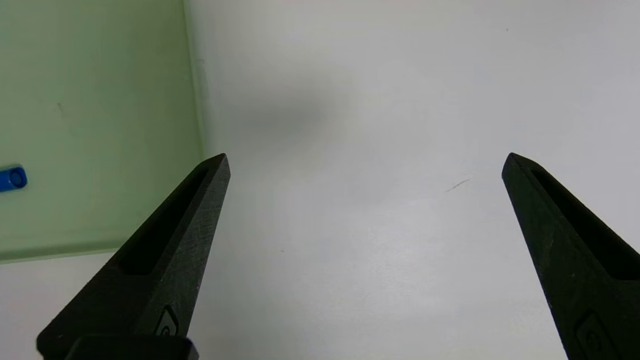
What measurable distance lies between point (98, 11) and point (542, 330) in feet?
1.478

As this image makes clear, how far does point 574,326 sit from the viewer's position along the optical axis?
7.9 centimetres

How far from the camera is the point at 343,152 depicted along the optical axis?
0.963 feet

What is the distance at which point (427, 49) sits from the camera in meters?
0.290

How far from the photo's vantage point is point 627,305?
65 millimetres

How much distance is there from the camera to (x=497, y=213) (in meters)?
0.300

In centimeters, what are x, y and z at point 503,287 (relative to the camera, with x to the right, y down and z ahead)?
(15.9, 9.3, 30.4)

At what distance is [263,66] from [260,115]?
3.9cm

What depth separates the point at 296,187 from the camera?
29.4 cm

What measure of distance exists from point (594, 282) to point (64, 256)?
342 mm

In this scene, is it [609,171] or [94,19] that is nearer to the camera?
[94,19]

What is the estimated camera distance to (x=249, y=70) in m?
0.287

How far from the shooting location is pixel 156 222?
8.8 centimetres

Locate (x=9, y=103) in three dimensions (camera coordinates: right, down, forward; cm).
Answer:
(-23.7, -5.8, 28.3)

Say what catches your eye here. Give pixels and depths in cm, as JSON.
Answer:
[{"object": "tray", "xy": [86, 89], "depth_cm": 28.4}]

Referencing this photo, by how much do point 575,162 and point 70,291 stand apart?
0.432 m
